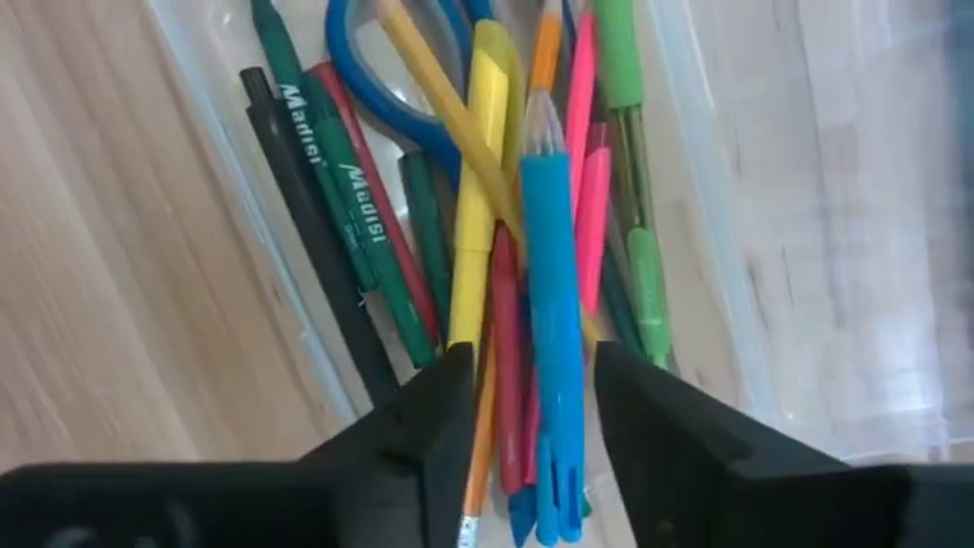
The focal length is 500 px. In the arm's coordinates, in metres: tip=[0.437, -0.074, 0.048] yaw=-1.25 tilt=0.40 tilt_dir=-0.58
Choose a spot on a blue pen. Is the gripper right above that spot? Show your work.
Blue pen: at (554, 305)
Where the gripper would land: (478, 322)
Gap right in the picture ≈ 0.018 m
Gap up in the picture ≈ 0.007 m
Picture right, in the arm's axes = (cos(yaw), sin(yaw)) = (cos(-1.25), sin(-1.25)) = (0.315, -0.949)
Picture up, in the arm's axes = (-sin(yaw), cos(yaw)) = (0.949, 0.315)
Move = gap right × picture right + gap up × picture up = 0.018 × (0.315, -0.949) + 0.007 × (0.949, 0.315) = (0.012, -0.015) m
Target = tip + move = (0.437, -0.074) + (0.012, -0.015) = (0.449, -0.089) m
Distance to move = √(0.012² + (-0.015)²) = 0.019 m
Lined up (within 0.02 m)? 0.019 < 0.02, so yes
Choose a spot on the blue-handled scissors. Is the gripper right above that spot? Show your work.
Blue-handled scissors: at (405, 84)
Where the gripper would land: (478, 322)
Gap right in the picture ≈ -0.019 m
Gap up in the picture ≈ 0.073 m
Picture right, in the arm's axes = (cos(yaw), sin(yaw)) = (cos(-1.25), sin(-1.25)) = (0.315, -0.949)
Picture up, in the arm's axes = (-sin(yaw), cos(yaw)) = (0.949, 0.315)
Move = gap right × picture right + gap up × picture up = -0.019 × (0.315, -0.949) + 0.073 × (0.949, 0.315) = (0.063, 0.041) m
Target = tip + move = (0.437, -0.074) + (0.063, 0.041) = (0.500, -0.033) m
Distance to move = √(0.063² + 0.041²) = 0.075 m
Lined up (within 0.02 m)? 0.075 ≥ 0.02, so no
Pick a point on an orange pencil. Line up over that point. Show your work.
Orange pencil: at (544, 55)
Where the gripper would land: (478, 322)
Gap right in the picture ≈ 0.020 m
Gap up in the picture ≈ 0.080 m
Picture right, in the arm's axes = (cos(yaw), sin(yaw)) = (cos(-1.25), sin(-1.25)) = (0.315, -0.949)
Picture up, in the arm's axes = (-sin(yaw), cos(yaw)) = (0.949, 0.315)
Move = gap right × picture right + gap up × picture up = 0.020 × (0.315, -0.949) + 0.080 × (0.949, 0.315) = (0.082, 0.006) m
Target = tip + move = (0.437, -0.074) + (0.082, 0.006) = (0.519, -0.068) m
Distance to move = √(0.082² + 0.006²) = 0.082 m
Lined up to begin with (within 0.02 m)? 0.082 ≥ 0.02, so no
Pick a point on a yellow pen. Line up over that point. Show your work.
Yellow pen: at (474, 221)
Where the gripper would land: (478, 322)
Gap right in the picture ≈ -0.003 m
Gap up in the picture ≈ 0.030 m
Picture right, in the arm's axes = (cos(yaw), sin(yaw)) = (cos(-1.25), sin(-1.25)) = (0.315, -0.949)
Picture up, in the arm's axes = (-sin(yaw), cos(yaw)) = (0.949, 0.315)
Move = gap right × picture right + gap up × picture up = -0.003 × (0.315, -0.949) + 0.030 × (0.949, 0.315) = (0.028, 0.012) m
Target = tip + move = (0.437, -0.074) + (0.028, 0.012) = (0.465, -0.062) m
Distance to move = √(0.028² + 0.012²) = 0.030 m
Lined up to begin with (within 0.02 m)? 0.030 ≥ 0.02, so no
